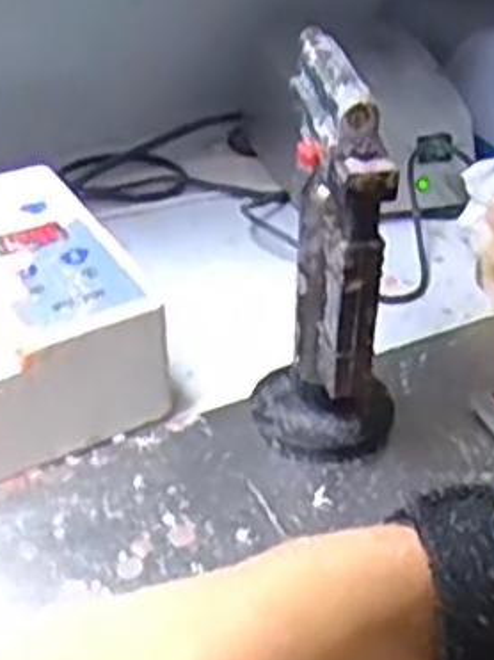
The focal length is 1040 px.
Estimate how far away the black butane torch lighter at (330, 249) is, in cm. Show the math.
Opposite edges: (333, 36), (280, 452)
Physical span ≈ 16.0 cm
Span in pixels = sqrt((333 - 280)^2 + (452 - 36)^2) = 419 px
Depth = focal length * physical span / span in pixels = 1040 * 16.0 / 419 = 39.7 cm
